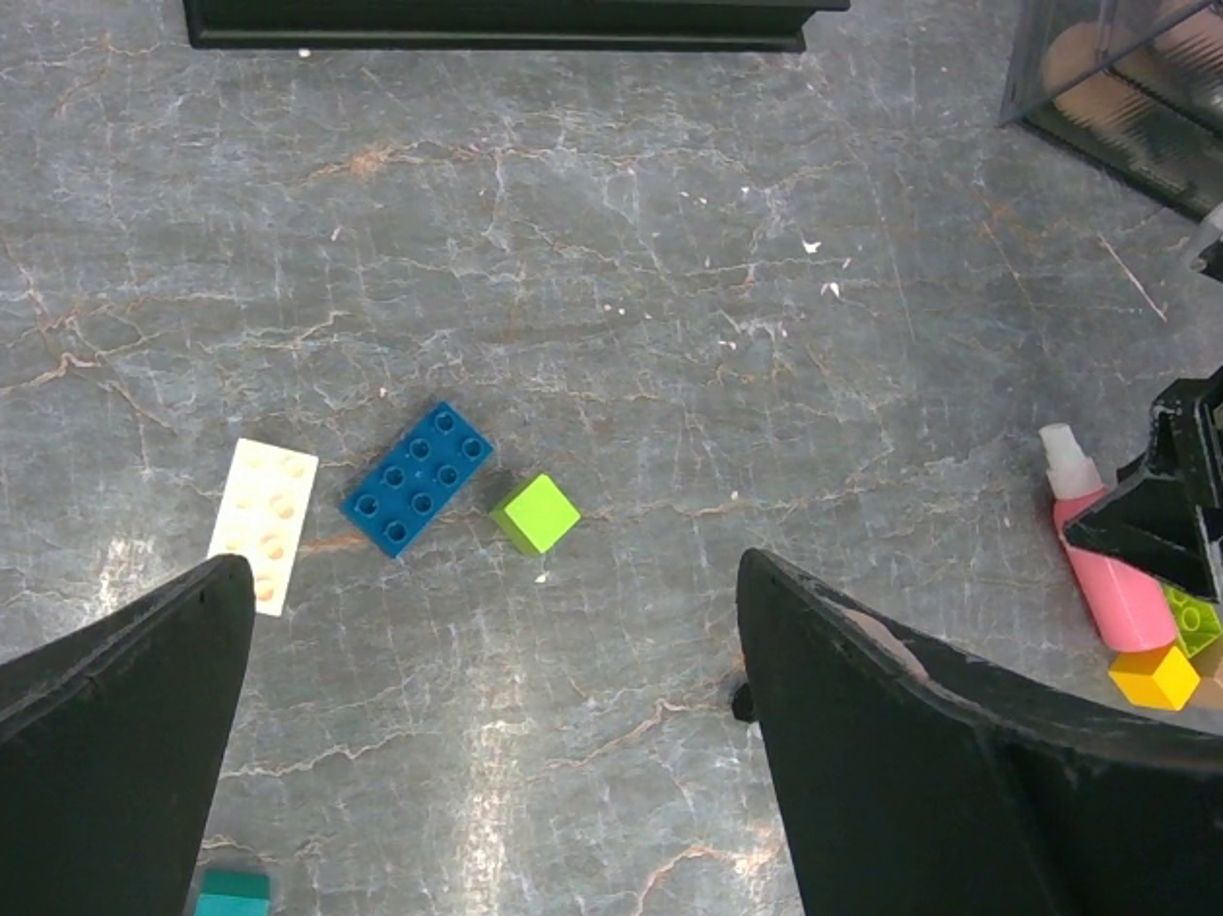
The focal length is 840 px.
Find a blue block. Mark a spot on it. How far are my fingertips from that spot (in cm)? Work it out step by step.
Where the fingertips would meet: pixel (491, 573), depth ≈ 14.9 cm
Blue block: pixel (395, 503), depth ≈ 34.7 cm
Ahead = object depth − fingertip depth = 34.7 − 14.9 = 19.8 cm
Right of the fingertips ≈ -4.2 cm
Down from the fingertips ≈ -0.4 cm
Total distance = √(ahead² + right² + down²) = √(19.8² + (-4.2)² + (-0.4)²) = 20.2 cm
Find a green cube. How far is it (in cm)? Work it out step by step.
Location: (538, 515)
Edge pixels: (511, 538), (561, 495)
Span in pixels = √((561 − 511)² + (538 − 495)²) = 66 px
Actual span ≈ 2.7 cm
Depth = focal length × actual span / span in pixels = 840 × 2.7 / 66 = 34.4 cm
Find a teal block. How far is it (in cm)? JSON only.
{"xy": [230, 891], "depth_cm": 30.2}
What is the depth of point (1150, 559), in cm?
39.0
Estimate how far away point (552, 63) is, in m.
0.405
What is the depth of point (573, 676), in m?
0.369
